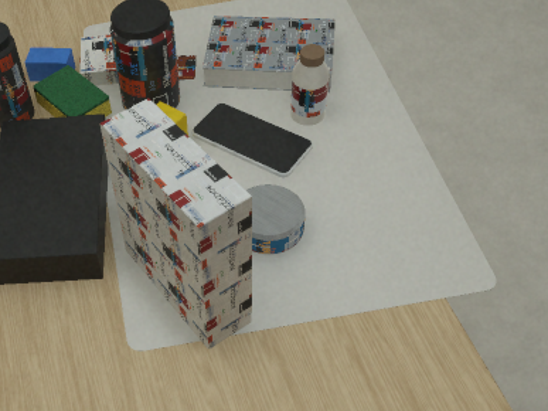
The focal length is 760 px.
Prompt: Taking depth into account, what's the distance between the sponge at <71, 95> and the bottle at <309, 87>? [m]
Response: 0.324

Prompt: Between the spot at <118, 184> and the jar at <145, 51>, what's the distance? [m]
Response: 0.235

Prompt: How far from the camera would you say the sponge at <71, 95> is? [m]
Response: 1.032

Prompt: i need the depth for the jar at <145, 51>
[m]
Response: 0.954

